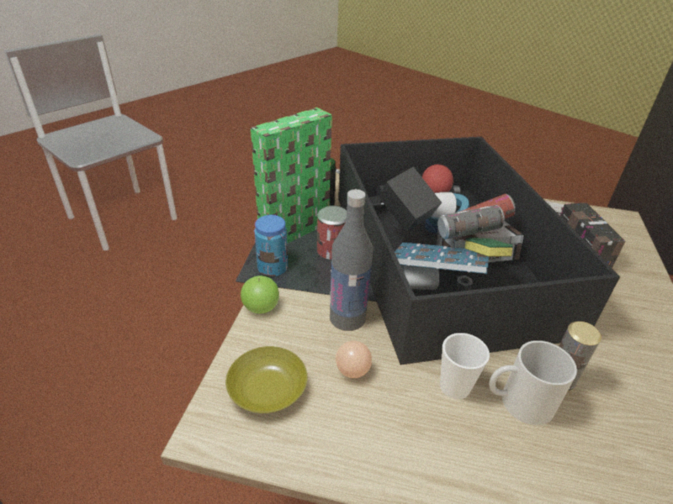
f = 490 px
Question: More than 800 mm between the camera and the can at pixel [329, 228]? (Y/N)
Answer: Y

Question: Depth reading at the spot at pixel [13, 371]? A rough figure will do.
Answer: roughly 1786 mm

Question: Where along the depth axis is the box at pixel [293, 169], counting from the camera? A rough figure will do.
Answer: roughly 1093 mm

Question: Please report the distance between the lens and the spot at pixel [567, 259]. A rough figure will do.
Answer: roughly 1017 mm

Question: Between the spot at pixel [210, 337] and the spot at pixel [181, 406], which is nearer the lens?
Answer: the spot at pixel [181, 406]

